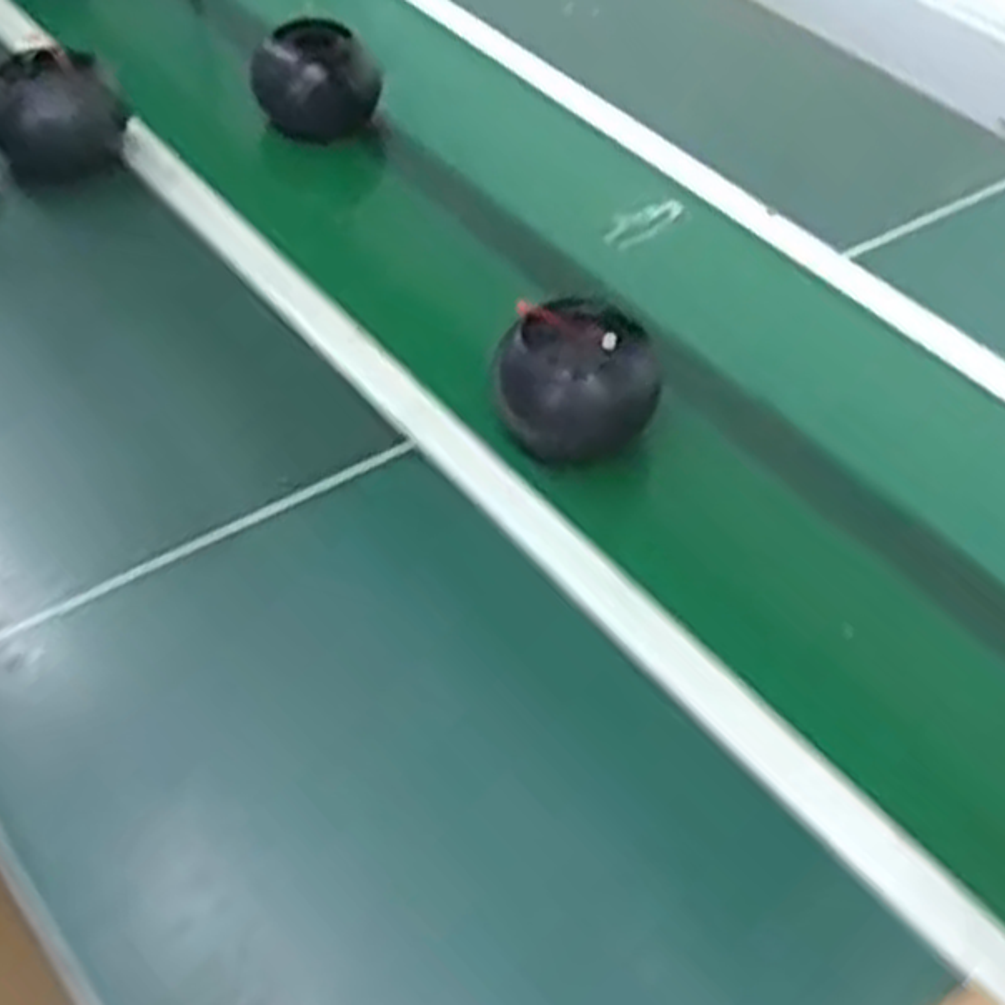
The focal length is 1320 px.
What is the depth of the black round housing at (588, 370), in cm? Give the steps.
Edges: (492, 380), (662, 380)
True size ≈ 13.2 cm
Size in the image = 662 - 492 = 170 px
Distance = focal length * true size / size in the image = 1320 * 13.2 / 170 = 102.5 cm
